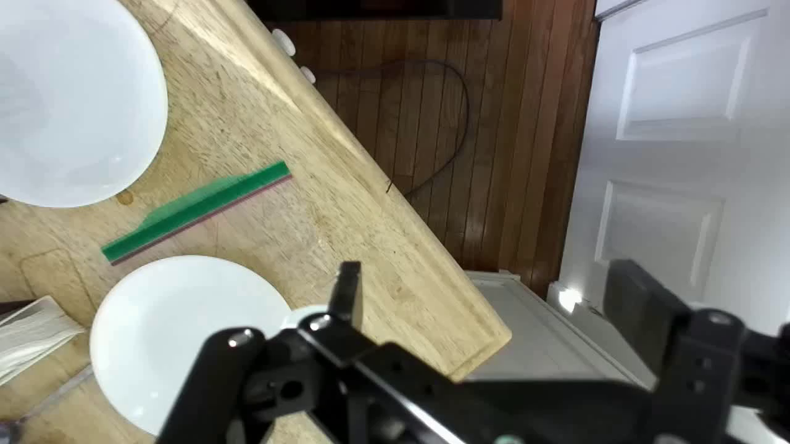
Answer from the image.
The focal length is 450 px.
Euclidean distance the green-edged strip at (198, 213) to the wooden table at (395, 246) (cm) = 17
the green-edged strip tip-to-tip length (cm) = 17
